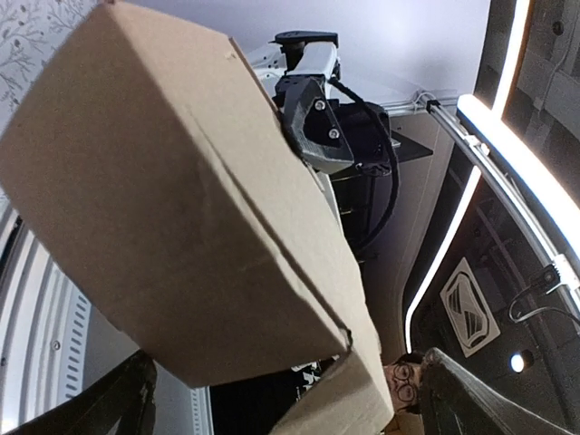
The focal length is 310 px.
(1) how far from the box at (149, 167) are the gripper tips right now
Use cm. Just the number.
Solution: 7.7
